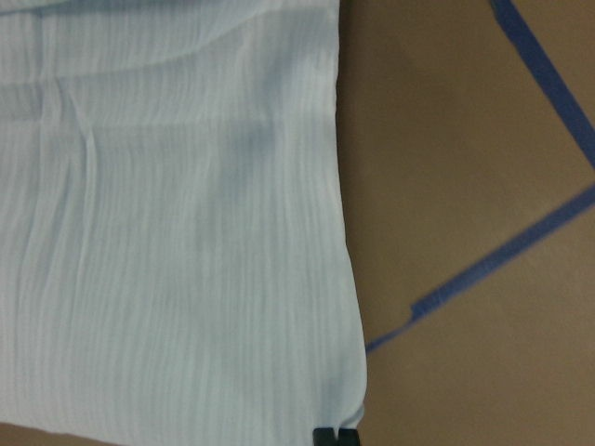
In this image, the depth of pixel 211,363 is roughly 8.8 inches.
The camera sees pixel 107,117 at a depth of 8.5 inches.
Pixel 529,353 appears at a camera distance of 9.2 inches.
